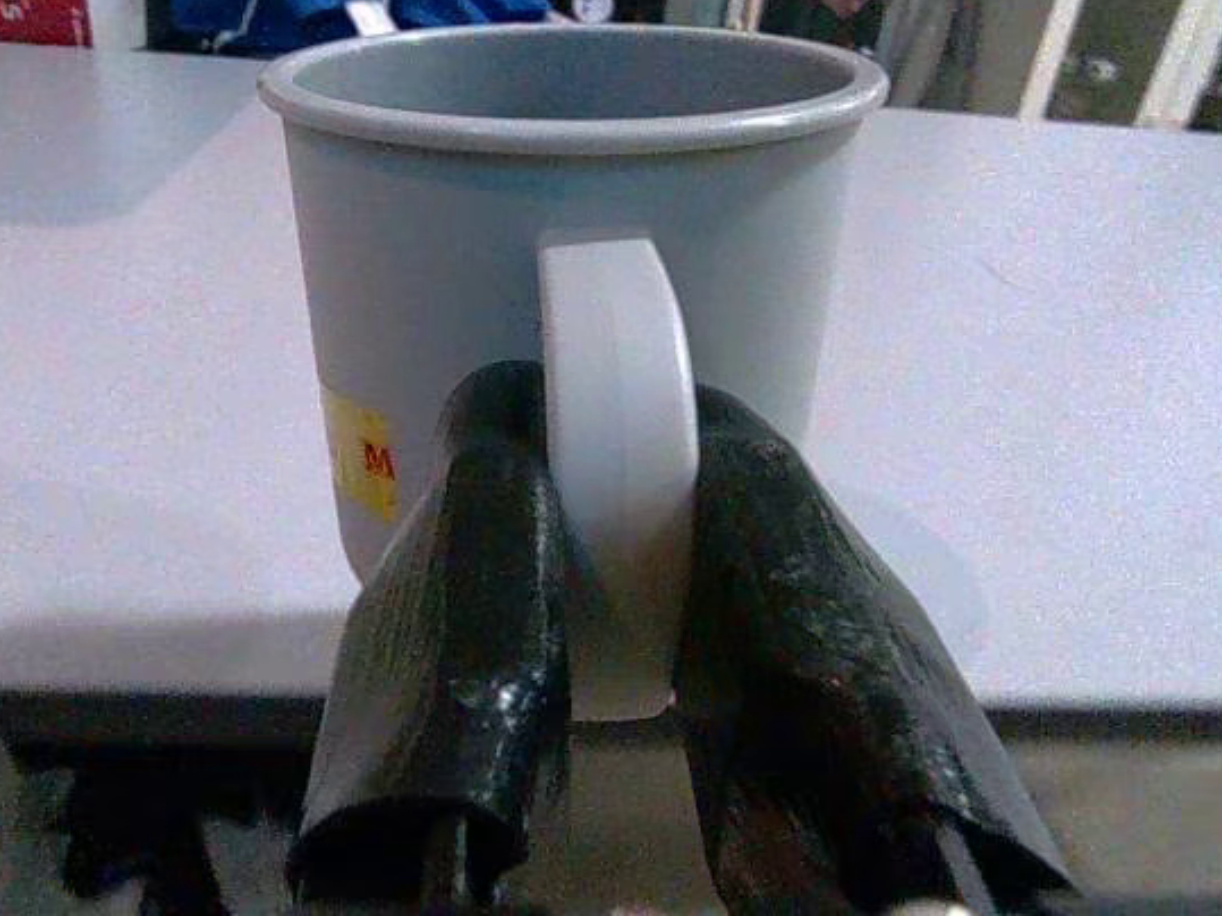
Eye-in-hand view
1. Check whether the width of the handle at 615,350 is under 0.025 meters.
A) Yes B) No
A) Yes
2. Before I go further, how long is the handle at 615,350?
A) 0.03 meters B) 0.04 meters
B) 0.04 meters
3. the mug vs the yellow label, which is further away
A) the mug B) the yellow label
B) the yellow label
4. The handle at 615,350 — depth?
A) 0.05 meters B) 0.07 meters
B) 0.07 meters
